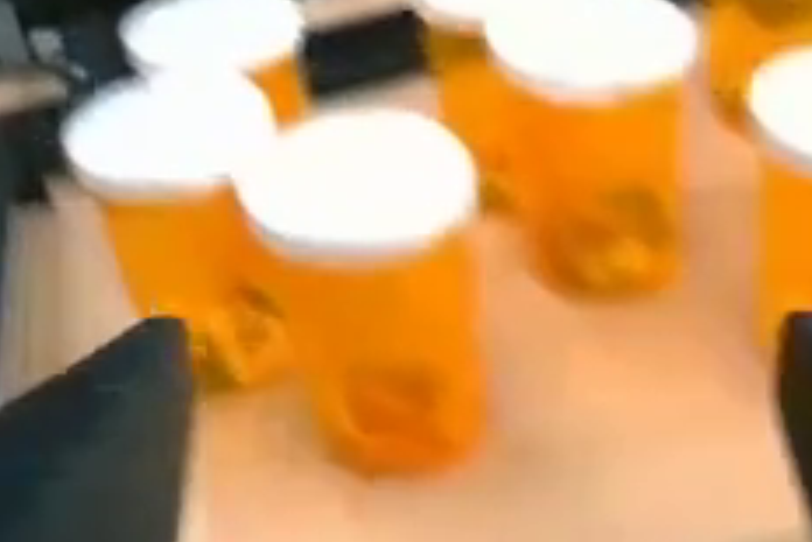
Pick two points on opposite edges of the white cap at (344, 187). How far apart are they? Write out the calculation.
Actual size ≈ 4.7 cm
Endpoints: (239, 187), (474, 187)
Size in pixels = 474 - 239 = 235 px
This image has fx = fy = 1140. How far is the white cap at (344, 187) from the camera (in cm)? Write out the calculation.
Depth = focal length · actual size / size in pixels = 1140 · 4.7 / 235 = 22.8 cm
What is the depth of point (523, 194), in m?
0.287
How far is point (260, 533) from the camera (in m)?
0.237
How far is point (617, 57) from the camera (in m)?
0.257
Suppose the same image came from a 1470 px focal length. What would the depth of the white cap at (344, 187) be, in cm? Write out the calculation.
Depth = focal length · actual size / size in pixels = 1470 · 4.7 / 235 = 29.4 cm
